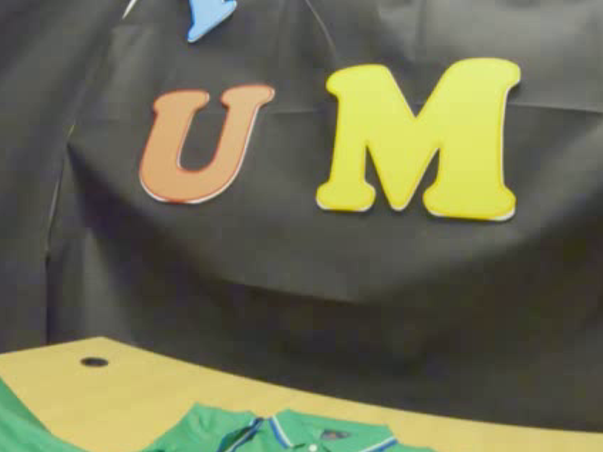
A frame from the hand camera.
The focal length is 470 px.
The distance from the camera to point (437, 206) is 0.70 m.
When point (477, 83) and point (104, 402) are compared by camera distance, the farther is point (477, 83).
The estimated depth of point (600, 276) from the camera is 0.56 m.
The camera is separated from point (171, 331) by 0.93 m.
From the camera's viewpoint, the closer of point (514, 417) and point (380, 172) is point (514, 417).
The segment joining point (171, 331) and point (514, 417) has a length of 0.70 m.
